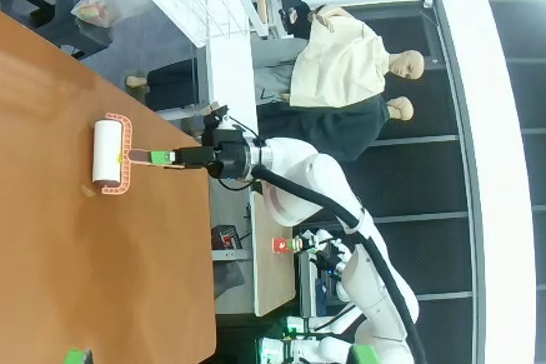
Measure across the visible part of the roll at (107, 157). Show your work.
Actual size ≈ 10.9 cm
Edge pixels: (107, 120), (107, 187)
Size in pixels = 187 - 120 = 67 px
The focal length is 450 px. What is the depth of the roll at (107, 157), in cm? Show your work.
Depth = focal length · actual size / size in pixels = 450 · 10.9 / 67 = 73.2 cm
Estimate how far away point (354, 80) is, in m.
2.24
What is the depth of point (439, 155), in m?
3.48
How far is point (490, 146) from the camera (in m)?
3.23
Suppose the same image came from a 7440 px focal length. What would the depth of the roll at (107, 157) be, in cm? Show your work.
Depth = focal length · actual size / size in pixels = 7440 · 10.9 / 67 = 1210.4 cm
